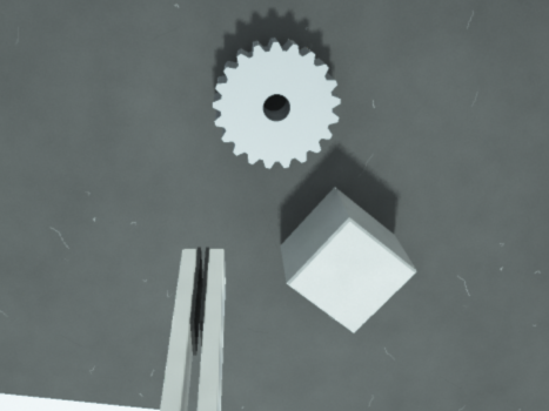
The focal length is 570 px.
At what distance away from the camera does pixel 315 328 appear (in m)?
0.320

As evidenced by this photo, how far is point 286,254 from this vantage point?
28.5 centimetres

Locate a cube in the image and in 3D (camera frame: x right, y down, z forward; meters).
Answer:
[345, 261], at (0.031, 0.025, 0.258)

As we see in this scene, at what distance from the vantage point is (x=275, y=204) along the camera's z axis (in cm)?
29.2

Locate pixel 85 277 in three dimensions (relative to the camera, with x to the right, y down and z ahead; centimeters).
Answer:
(-10.1, 3.9, 30.1)

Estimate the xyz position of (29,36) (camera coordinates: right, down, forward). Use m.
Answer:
(-0.113, -0.078, 0.254)

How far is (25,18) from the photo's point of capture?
25.1cm

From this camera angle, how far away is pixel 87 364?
321 mm

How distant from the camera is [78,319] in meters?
0.310

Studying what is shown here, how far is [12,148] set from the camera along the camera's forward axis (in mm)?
273

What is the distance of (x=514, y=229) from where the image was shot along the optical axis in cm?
30.5

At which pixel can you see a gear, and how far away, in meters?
[282,123], 0.253 meters
